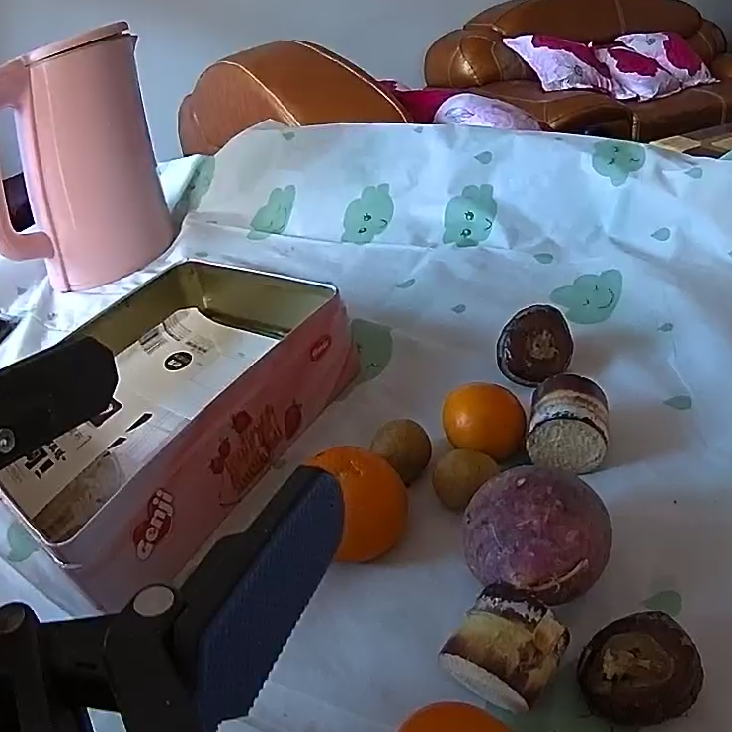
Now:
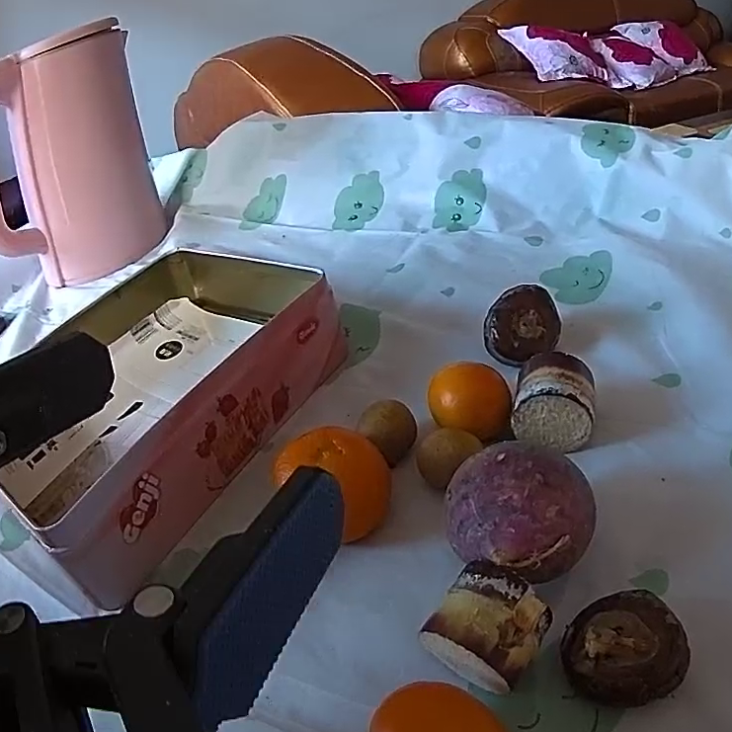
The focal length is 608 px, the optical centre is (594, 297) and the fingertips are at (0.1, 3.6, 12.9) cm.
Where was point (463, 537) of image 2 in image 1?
[482, 560]
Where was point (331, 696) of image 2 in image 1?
[349, 714]
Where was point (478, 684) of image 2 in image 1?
[496, 703]
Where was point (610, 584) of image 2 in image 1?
[625, 605]
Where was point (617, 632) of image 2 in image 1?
[634, 653]
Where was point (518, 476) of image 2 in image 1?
[538, 502]
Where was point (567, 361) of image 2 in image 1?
[581, 383]
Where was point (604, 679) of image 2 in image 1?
[620, 699]
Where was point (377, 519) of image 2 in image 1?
[393, 538]
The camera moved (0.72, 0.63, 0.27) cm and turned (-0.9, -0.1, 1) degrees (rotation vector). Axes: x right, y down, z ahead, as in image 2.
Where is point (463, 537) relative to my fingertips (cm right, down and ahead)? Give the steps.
Same point in image 1: (482, 560)
Lens distortion: large, but it mostly cancels out here
Corrected for the turn = (482, 560) rotated by (0.9, 0.1, -1) degrees = (488, 551)
Disparity in x = 488 - 463 = 25 px
Pixels from centre = 488 - 594 = -106 px
Depth = (focal length * move right - pixels from centre * move ahead) / disparity = (608 * 0.72 - (-106) * 0.27) / 25 = (437.76 - (-28.62)) / 25 = 466.38 / 25 = 18.7 cm
Right of the camera: about -4.3 cm
Down from the camera: about 8.0 cm
From the fingertips = (right, down, depth) - fingertips = (-4.3, 8.0, 18.7) - (0.1, 3.6, 12.9) = (-4.4, 4.4, 5.8) cm
Between the fingers? no
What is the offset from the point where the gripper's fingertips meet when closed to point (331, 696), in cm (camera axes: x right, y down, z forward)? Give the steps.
Same point in image 1: (349, 714)
Lens distortion: too large to triangulate
Depth by eye: about 14.8 cm
Right of the camera: about -8.3 cm
Down from the camera: about 12.6 cm
From the fingertips = (right, down, depth) - fingertips = (-8.3, 12.6, 14.8) - (0.1, 3.6, 12.9) = (-8.4, 9.0, 1.9) cm
Between the fingers? no
